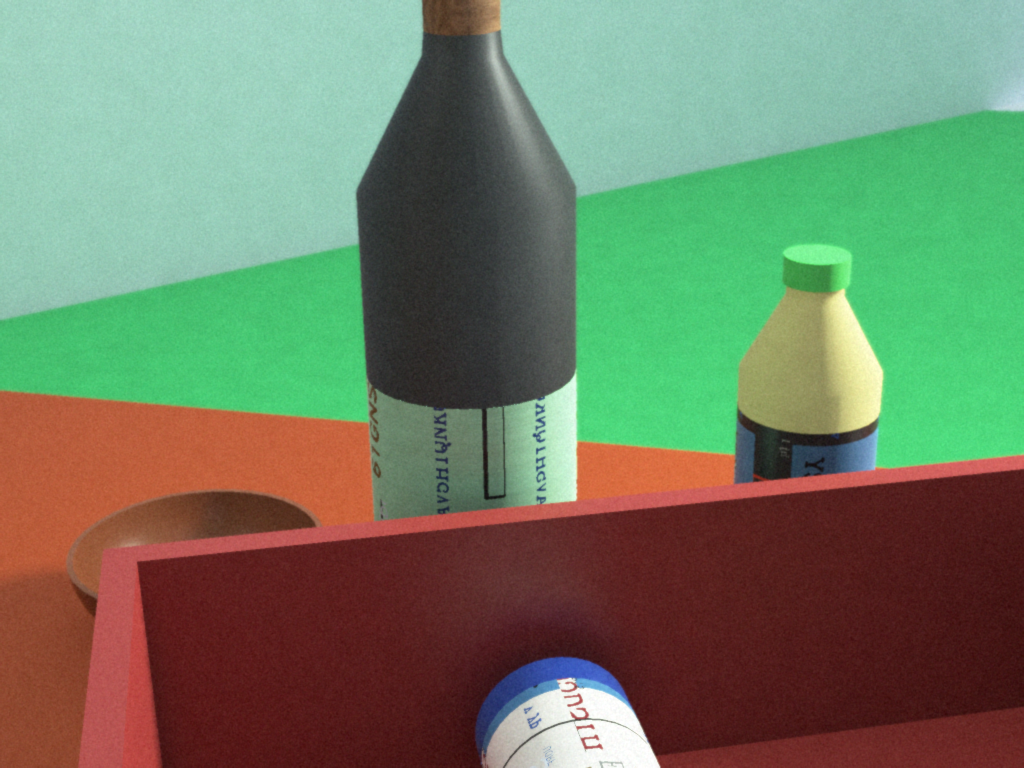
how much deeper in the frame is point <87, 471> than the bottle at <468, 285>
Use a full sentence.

Along the optical axis, point <87, 471> is offset behind the bottle at <468, 285> by 13.2 inches.

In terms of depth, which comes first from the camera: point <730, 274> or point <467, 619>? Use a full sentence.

Of the two, point <730, 274> and point <467, 619>, the one nearest the camera is point <467, 619>.

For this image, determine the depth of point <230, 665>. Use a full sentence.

From where the picture was taken, point <230, 665> is about 22.8 inches away.

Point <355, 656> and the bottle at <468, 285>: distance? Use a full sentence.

The direct distance between point <355, 656> and the bottle at <468, 285> works out to 5.9 inches.

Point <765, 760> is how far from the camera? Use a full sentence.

The depth of point <765, 760> is 24.8 inches.

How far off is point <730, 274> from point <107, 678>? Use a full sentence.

As the crow flies, point <107, 678> to point <730, 274> is 113.6 inches.

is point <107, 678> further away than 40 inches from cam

no

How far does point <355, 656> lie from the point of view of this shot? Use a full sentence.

The distance from the camera to point <355, 656> comes out to 23.2 inches.

